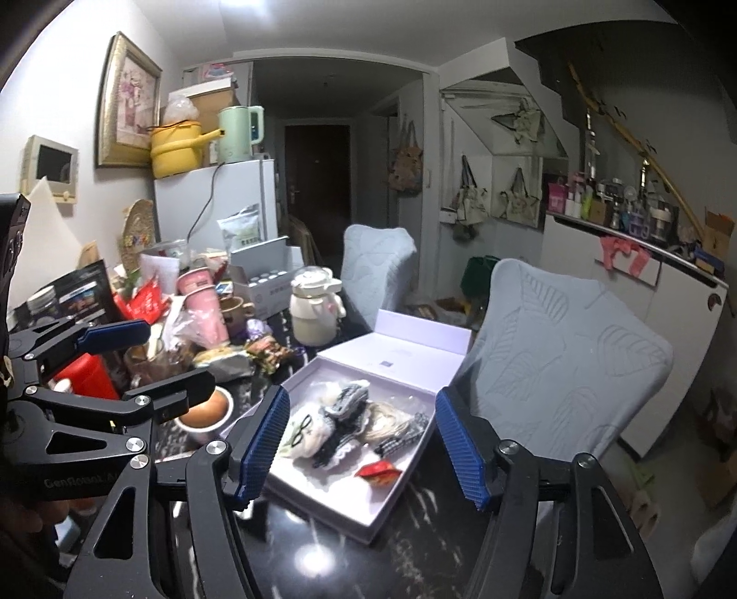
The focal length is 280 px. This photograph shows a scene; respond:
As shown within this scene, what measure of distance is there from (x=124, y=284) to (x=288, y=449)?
25.89 inches

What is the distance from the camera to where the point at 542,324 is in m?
0.483

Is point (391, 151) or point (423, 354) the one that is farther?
point (391, 151)

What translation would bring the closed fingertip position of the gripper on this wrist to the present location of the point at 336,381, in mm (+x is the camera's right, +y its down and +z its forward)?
(-45, 74, 333)

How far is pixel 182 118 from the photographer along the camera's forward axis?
69.7 cm

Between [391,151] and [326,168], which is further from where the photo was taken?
[326,168]

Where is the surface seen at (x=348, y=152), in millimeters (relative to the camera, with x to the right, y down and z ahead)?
(-212, -2240, 3475)

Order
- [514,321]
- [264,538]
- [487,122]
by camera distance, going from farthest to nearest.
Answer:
[487,122] → [514,321] → [264,538]

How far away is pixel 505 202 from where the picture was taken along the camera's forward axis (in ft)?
6.673

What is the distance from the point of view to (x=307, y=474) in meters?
0.323

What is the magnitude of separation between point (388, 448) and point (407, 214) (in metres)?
2.253

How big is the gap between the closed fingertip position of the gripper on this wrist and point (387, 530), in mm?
245

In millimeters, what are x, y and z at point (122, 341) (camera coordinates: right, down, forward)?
(-165, 18, 142)

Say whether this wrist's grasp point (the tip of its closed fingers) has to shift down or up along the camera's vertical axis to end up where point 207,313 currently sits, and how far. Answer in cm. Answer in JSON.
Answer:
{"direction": "up", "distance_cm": 3.9}

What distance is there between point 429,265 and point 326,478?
197.9 centimetres

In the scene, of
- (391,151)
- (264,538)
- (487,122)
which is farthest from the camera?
(391,151)

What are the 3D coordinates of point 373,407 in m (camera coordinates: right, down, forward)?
(0.015, 0.136, 0.404)

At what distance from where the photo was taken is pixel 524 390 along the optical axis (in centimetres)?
48.2

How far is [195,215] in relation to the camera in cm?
91.9

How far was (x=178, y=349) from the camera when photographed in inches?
17.78

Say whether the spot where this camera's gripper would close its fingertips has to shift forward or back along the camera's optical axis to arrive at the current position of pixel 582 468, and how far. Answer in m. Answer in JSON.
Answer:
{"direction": "back", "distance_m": 0.071}

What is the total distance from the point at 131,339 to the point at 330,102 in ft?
10.938

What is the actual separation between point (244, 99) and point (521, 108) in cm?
217.1

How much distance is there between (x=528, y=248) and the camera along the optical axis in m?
1.860

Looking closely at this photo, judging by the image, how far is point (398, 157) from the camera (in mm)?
2108

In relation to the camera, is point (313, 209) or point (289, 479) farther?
point (313, 209)

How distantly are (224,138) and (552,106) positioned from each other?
5.765 feet
